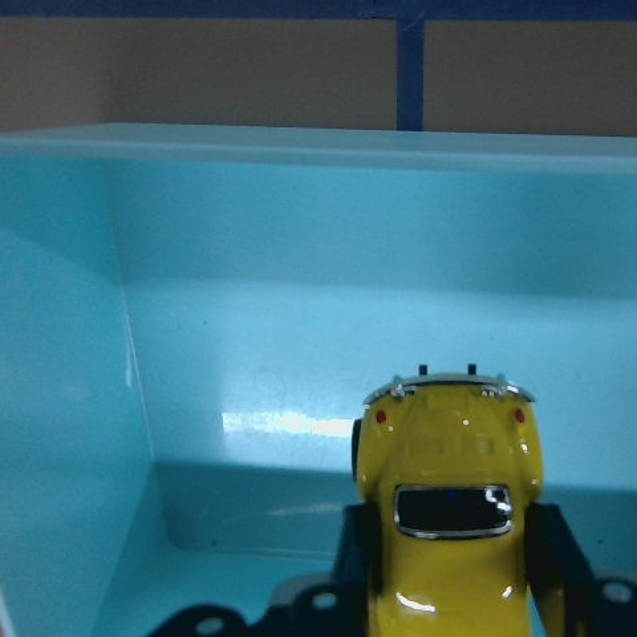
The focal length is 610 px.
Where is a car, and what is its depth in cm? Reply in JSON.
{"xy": [446, 450], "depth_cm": 14.0}
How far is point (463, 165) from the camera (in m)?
0.142
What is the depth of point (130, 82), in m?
0.239
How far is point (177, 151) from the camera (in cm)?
14.7
